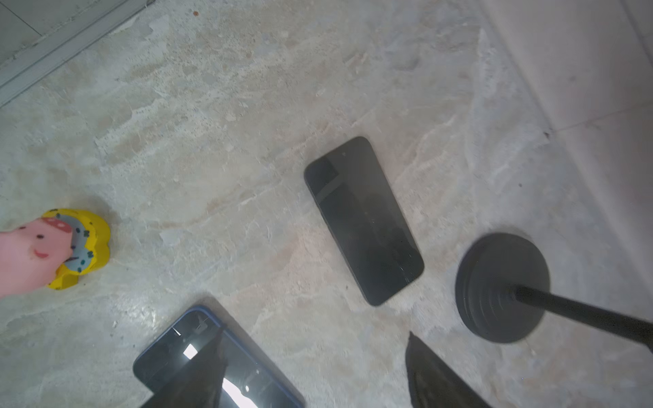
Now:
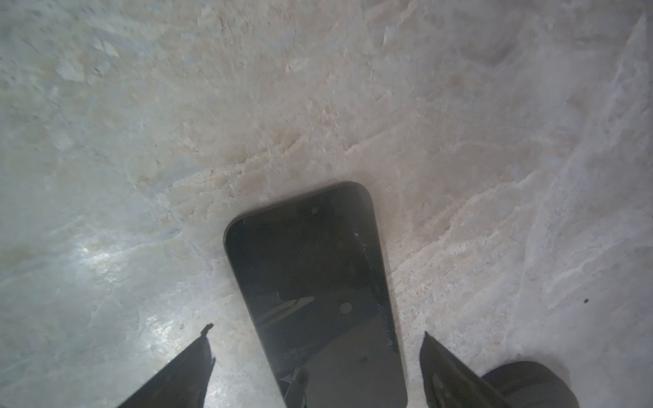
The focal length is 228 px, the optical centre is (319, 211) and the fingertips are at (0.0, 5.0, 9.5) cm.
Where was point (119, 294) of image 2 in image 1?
[257, 219]
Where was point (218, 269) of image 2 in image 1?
[301, 198]
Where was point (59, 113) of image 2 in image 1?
[227, 135]
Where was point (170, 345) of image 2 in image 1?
[283, 245]
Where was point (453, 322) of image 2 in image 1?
[438, 211]
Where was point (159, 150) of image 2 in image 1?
[268, 143]
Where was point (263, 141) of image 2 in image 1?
[312, 129]
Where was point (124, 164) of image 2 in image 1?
[254, 152]
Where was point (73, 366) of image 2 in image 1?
[239, 263]
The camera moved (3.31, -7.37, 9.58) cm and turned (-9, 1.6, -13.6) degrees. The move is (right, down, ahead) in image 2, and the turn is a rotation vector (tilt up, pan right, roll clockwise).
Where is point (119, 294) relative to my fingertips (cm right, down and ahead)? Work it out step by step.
Match in image 1: (257, 219)
Lens distortion: small
With the camera's turn undone = (257, 219) rotated by (9, -1.6, 13.6) degrees = (254, 167)
Parallax in x = 254 - 119 = 135 px
Pixels from centre = 254 - 319 = -65 px
Depth = (focal length * move right - pixels from centre * move ahead) / parallax = (228 * 3.31 - (-65) * 9.58) / 135 = (754.68 - (-622.7)) / 135 = 1377.38 / 135 = 10.2 cm
Right of the camera ~ -9.0 cm
Down from the camera ~ 3.5 cm
From the fingertips = (right, down, depth) - fingertips = (-9.0, 3.5, 10.2) - (0.0, 5.0, 9.5) = (-9.0, -1.5, 0.7) cm
If I closed now, would that point be between the fingertips? no
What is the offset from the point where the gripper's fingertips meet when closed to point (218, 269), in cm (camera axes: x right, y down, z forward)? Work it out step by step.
Match in image 1: (301, 198)
Lens distortion: small
With the camera's turn undone = (301, 198) rotated by (9, -1.6, 13.6) degrees = (302, 157)
Parallax in y = 157 - 269 = -112 px
Pixels from centre = 157 - 211 = -54 px
Depth = (focal length * move down - pixels from centre * move ahead) / parallax = (228 * (-7.37) - (-54) * 9.58) / (-112) = (-1680.36 - (-517.32)) / (-112) = -1163.04 / (-112) = 10.4 cm
Right of the camera = (x - centre x) * depth / focal length = (218 - 319) * 10.4 / 228 = -4.6 cm
Down from the camera = (y - centre y) * depth / focal length = (269 - 211) * 10.4 / 228 = 2.6 cm
From the fingertips = (right, down, depth) - fingertips = (-4.6, 2.6, 10.4) - (0.0, 5.0, 9.5) = (-4.6, -2.4, 0.9) cm
If I closed now, would that point be between the fingertips? no
